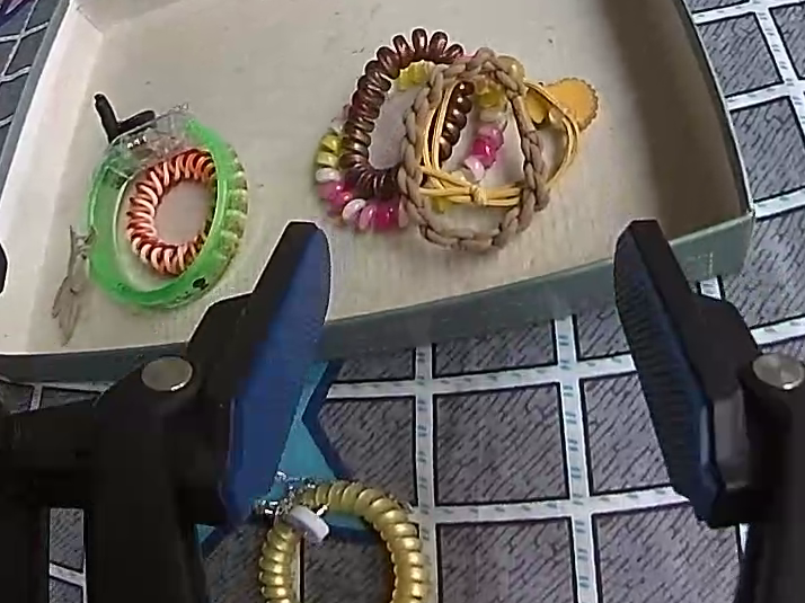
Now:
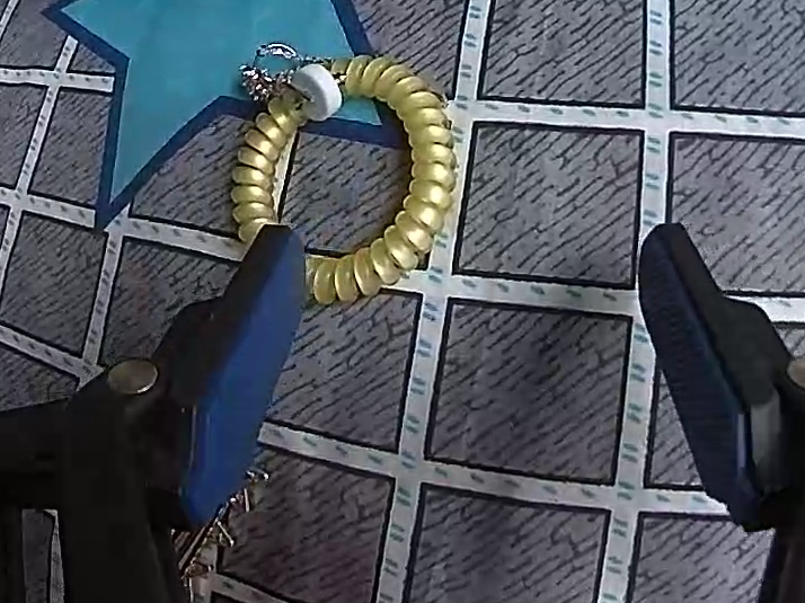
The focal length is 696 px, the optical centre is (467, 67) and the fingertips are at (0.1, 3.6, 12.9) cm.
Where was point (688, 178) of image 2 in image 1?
[611, 547]
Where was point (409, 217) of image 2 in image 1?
out of view
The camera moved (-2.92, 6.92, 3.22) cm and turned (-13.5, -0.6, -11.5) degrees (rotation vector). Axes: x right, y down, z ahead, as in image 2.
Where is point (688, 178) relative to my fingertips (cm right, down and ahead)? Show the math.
In image 1: (611, 547)
Lens distortion: too large to triangulate
Depth ≈ 13.9 cm
Right of the camera ≈ 4.6 cm
Down from the camera ≈ 2.3 cm
Offset = (right, down, depth) − fingertips = (4.6, 2.3, 13.9) − (0.1, 3.6, 12.9) = (4.5, -1.3, 1.0) cm
If I closed now, would that point be between the fingertips? maybe
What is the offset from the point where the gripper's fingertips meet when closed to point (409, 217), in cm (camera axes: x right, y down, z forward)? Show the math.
In image 1: out of view, so can't triangulate
Depth ≈ 14.0 cm
Right of the camera = (x − centre x) × depth ÷ focal length = (409 − 467) × 14.0 ÷ 696 = -1.2 cm
Down from the camera = (y − centre y) × depth ÷ focal length = (217 − 67) × 14.0 ÷ 696 = 3.0 cm
Offset = (right, down, depth) − fingertips = (-1.2, 3.0, 14.0) − (0.1, 3.6, 12.9) = (-1.3, -0.6, 1.1) cm
If I closed now, would that point be between the fingertips? maybe
